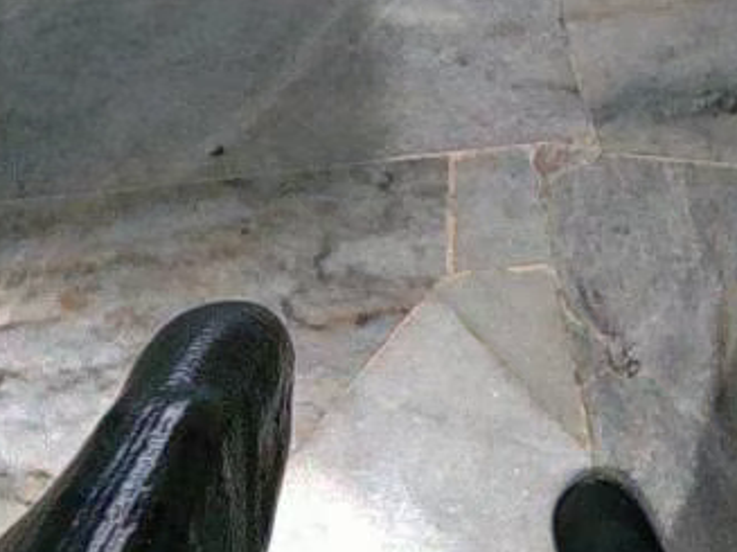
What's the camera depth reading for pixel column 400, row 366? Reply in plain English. The distance from the camera to pixel column 400, row 366 is 0.69 meters.
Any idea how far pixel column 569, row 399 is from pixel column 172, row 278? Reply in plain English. Pixel column 569, row 399 and pixel column 172, row 278 are 0.33 meters apart.
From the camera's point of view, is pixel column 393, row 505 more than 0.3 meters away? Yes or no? yes
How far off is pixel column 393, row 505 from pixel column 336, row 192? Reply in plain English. Measured in 3D, the distance from pixel column 336, row 192 to pixel column 393, row 505 is 0.24 meters.
